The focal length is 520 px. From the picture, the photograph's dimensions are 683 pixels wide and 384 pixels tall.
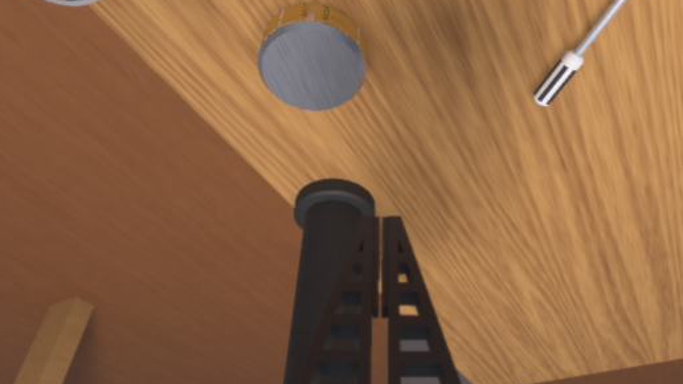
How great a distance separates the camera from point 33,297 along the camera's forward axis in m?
2.266

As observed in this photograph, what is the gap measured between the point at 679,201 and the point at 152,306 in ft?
7.069

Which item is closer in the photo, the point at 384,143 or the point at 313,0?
the point at 313,0

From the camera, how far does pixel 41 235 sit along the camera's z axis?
1.911 m

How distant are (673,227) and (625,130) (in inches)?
7.38

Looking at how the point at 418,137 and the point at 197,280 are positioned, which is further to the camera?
the point at 197,280

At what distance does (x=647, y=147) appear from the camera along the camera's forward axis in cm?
49.1

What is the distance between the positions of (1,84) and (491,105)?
139.3cm

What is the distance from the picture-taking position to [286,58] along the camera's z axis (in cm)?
39.6

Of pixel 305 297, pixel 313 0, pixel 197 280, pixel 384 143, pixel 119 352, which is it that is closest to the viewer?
pixel 313 0

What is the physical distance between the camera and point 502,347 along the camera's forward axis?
0.843 m

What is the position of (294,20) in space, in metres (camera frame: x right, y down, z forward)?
(-0.034, -0.125, 0.378)

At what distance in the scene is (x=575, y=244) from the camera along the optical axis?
2.025ft

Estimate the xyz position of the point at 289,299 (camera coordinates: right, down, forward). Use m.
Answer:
(-0.217, 0.452, 2.193)

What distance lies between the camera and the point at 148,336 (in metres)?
2.518

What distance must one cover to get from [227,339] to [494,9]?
2.372 meters

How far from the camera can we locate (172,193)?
170.0cm
